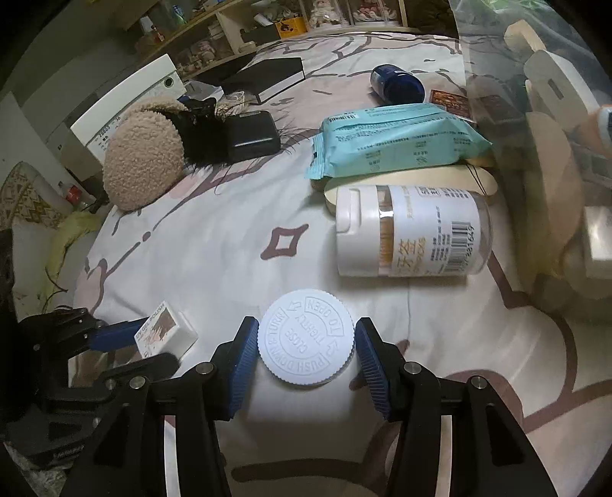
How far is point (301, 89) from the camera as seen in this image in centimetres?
29.9

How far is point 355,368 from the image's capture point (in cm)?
11.2

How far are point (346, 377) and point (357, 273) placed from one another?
5.4cm

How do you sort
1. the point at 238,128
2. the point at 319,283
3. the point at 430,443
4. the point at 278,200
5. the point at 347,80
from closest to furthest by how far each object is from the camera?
the point at 430,443 → the point at 319,283 → the point at 278,200 → the point at 238,128 → the point at 347,80

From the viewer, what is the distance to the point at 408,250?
100 millimetres

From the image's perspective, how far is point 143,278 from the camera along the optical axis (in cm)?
17.6

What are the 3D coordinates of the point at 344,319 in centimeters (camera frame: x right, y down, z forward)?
(1.8, 2.8, 11.2)

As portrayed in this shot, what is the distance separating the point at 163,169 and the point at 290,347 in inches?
8.95

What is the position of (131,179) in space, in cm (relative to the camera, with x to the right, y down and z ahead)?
(-19.8, -9.3, 19.6)

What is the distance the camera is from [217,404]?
0.063 meters

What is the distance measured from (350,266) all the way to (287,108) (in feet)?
0.870

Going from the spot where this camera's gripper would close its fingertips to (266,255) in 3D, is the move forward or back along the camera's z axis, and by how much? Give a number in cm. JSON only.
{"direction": "forward", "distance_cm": 2.7}

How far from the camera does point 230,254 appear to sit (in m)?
0.165

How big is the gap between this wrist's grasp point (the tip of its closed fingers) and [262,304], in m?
0.032

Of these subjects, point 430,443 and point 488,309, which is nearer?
point 430,443

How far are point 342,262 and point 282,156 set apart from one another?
15.3cm

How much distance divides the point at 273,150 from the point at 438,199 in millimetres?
182

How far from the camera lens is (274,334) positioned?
0.370 ft

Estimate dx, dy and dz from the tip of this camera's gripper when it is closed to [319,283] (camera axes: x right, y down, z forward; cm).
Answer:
(0.5, -2.4, 0.9)

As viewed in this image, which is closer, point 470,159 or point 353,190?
point 353,190

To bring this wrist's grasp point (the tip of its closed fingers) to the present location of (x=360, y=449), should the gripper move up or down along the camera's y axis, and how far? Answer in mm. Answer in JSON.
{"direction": "down", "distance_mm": 57}

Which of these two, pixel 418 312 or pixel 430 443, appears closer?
pixel 430 443

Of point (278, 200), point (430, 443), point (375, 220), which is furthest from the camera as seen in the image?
point (278, 200)

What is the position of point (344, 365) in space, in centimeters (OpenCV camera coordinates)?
(1.8, 5.0, 10.7)

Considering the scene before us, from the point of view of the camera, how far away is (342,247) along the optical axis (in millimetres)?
106

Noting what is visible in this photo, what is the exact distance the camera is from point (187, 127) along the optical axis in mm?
224

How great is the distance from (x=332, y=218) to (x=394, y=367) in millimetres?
107
